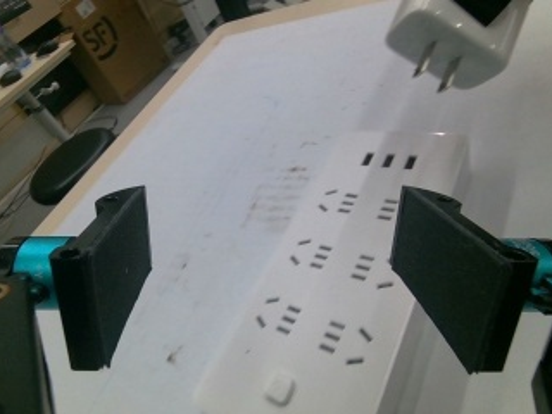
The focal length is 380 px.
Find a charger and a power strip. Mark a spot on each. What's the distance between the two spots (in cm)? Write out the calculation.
Charger: at (452, 35), depth: about 16.7 cm
Power strip: at (319, 351), depth: about 18.3 cm
Difference in the image plane: about 15.8 cm
Depth difference = 18.3 - 16.7 = 1.6 cm
Distance = sqrt(difference in the image plane^2 + depth difference^2) = sqrt(15.8^2 + 1.6^2) = 15.9 cm
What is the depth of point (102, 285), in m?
0.077
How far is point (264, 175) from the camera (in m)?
0.338
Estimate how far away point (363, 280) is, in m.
0.199
